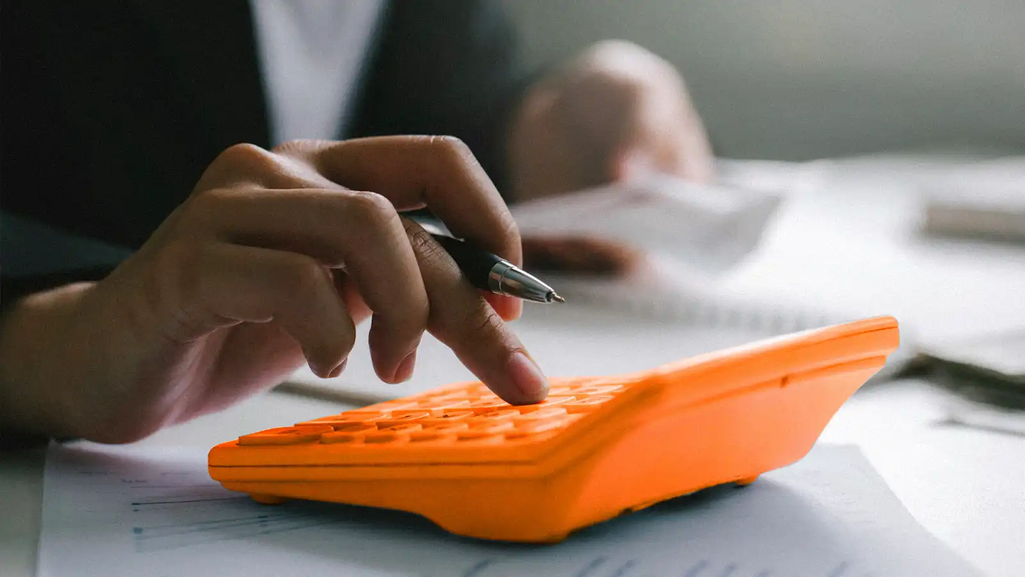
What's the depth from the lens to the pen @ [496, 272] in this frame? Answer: Maybe 38.0 cm.
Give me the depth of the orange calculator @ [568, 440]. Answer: Looks like 29.7 cm.
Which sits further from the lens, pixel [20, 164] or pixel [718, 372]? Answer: Pixel [20, 164] sits farther back.
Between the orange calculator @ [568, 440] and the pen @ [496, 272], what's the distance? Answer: About 9.4 cm apart.
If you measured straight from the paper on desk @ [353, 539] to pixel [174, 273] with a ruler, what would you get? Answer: I'd say 9.4 cm.
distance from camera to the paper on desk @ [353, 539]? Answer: It's 32.2 cm away.
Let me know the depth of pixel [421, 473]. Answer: Pixel [421, 473] sits about 31.6 cm away.
